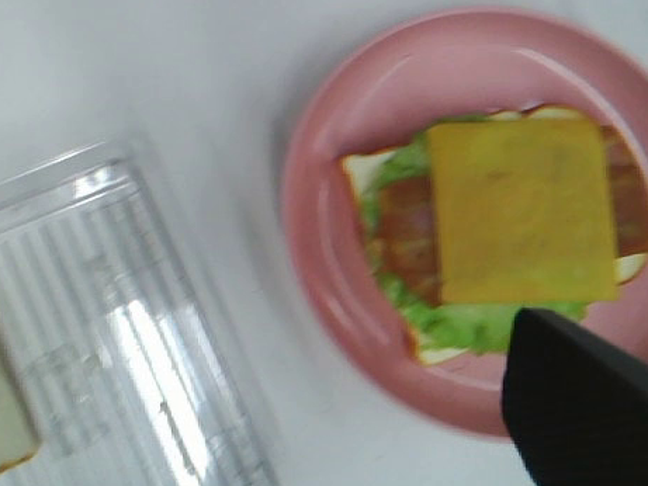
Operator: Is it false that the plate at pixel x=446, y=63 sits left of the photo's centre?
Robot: yes
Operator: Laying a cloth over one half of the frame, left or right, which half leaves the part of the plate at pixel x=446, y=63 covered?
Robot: right
